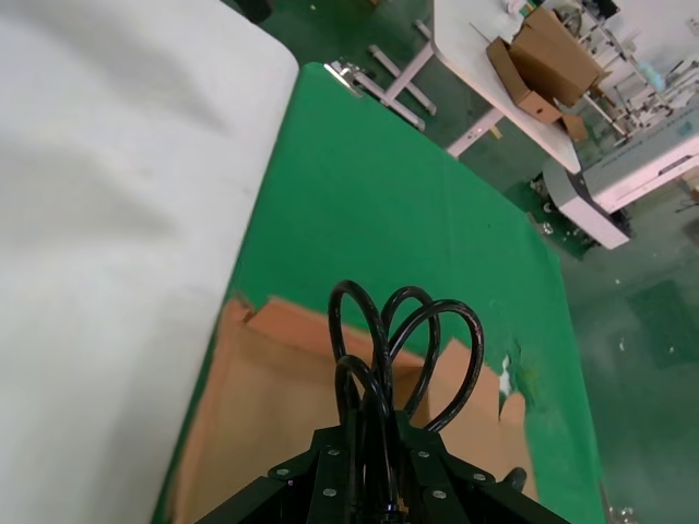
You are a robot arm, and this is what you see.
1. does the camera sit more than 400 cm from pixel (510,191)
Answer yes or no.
No.
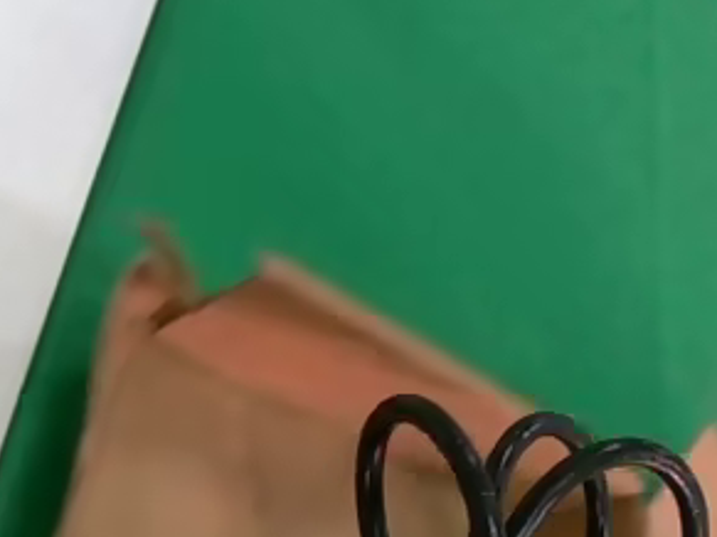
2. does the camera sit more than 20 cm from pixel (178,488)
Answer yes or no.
Yes.
